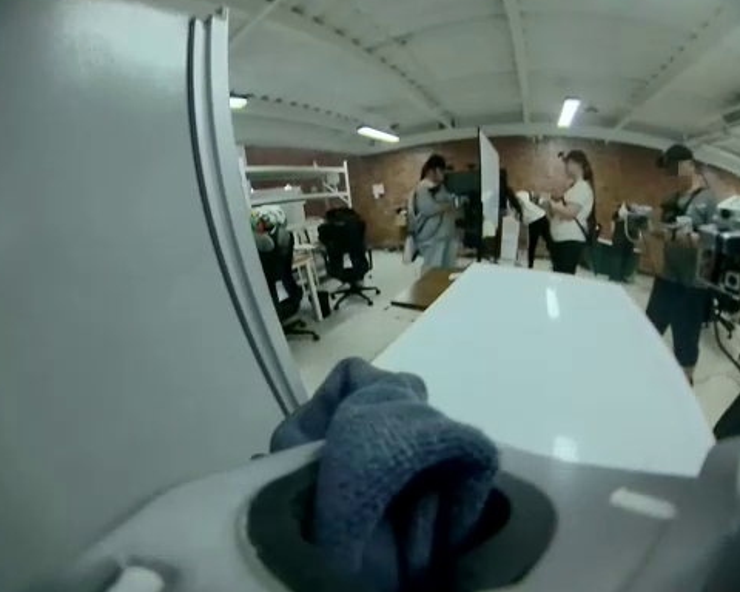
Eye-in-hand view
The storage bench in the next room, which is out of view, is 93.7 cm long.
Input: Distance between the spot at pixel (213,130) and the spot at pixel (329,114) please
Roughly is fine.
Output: 4376 mm
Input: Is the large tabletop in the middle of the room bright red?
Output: No, it's white.
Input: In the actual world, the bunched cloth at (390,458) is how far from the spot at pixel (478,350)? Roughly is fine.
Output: 184 mm
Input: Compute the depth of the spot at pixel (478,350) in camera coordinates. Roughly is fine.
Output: 208 mm
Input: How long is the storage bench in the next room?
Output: The storage bench is 93.7 cm long.
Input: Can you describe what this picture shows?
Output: A wide-angle view of a workshop-like room shows a crumpled blue-grey cloth close to the camera, a glossy white table beyond it, and several people standing near equipment in front of a brick wall.
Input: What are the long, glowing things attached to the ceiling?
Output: Ceiling lights.
